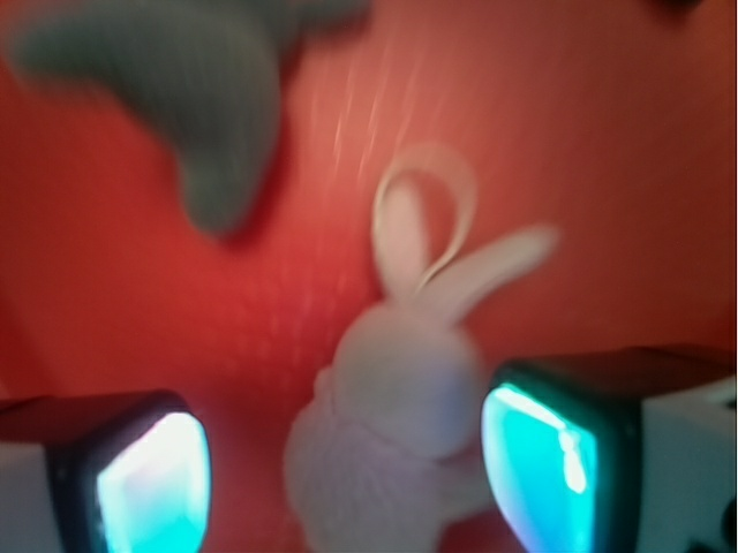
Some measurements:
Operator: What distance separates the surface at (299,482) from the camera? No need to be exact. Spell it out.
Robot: nine centimetres
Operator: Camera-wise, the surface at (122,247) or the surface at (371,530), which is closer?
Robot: the surface at (371,530)
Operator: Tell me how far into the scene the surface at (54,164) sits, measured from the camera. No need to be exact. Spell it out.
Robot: eleven centimetres
